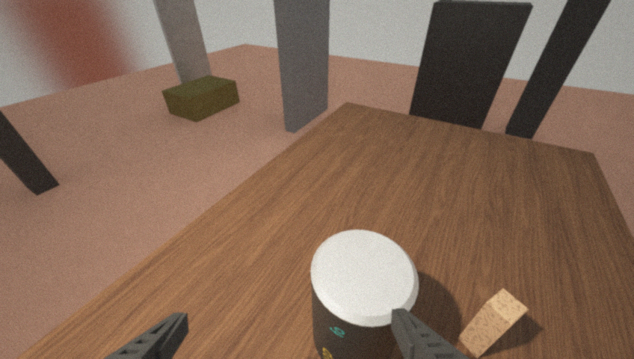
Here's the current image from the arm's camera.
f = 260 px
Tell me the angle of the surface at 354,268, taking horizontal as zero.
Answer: 0°.
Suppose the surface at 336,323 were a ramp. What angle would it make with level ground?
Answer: 90°.
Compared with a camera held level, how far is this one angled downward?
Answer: 38°.
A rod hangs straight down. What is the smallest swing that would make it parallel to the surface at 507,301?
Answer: 90°.
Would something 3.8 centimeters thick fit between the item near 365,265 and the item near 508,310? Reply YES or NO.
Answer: YES.
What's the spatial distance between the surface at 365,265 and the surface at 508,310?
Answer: 11.8 centimeters.
